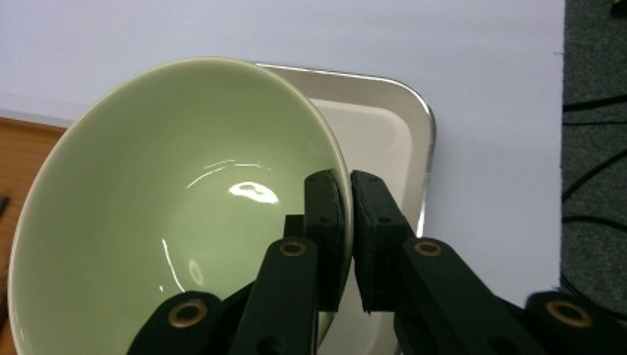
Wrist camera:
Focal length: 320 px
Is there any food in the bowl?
No, it's empty.
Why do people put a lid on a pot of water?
So it boils faster.
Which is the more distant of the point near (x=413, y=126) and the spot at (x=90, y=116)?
point near (x=413, y=126)
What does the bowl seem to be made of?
Glazed ceramic, it seems.
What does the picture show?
A black robotic gripper holds the rim of a pale green bowl above a metal-rimmed tray on a white surface.
